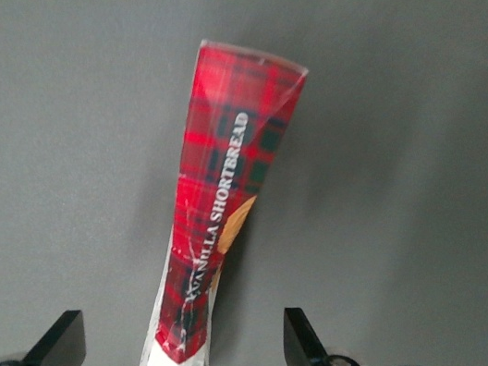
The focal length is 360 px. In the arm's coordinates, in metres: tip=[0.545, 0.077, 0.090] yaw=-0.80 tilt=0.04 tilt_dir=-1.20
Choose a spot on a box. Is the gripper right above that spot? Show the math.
Box: at (219, 222)
Going straight down, the gripper lands at: (181, 313)
Error right in the image ~ 0.016 m
Error up in the image ~ 0.052 m
Image right, in the arm's axes = (cos(yaw), sin(yaw)) = (cos(-0.80), sin(-0.80)) = (0.697, -0.717)
Image up, in the arm's axes = (-sin(yaw), cos(yaw)) = (0.717, 0.697)
Move = error right * image right + error up * image up = 0.016 * (0.697, -0.717) + 0.052 * (0.717, 0.697) = (0.048, 0.025) m
New position = tip + move = (0.545, 0.077) + (0.048, 0.025) = (0.593, 0.102) m
Length of the move = sqrt(0.048**2 + 0.025**2) = 0.054 m
Lined up (within 0.02 m)? 0.054 >= 0.02, so no
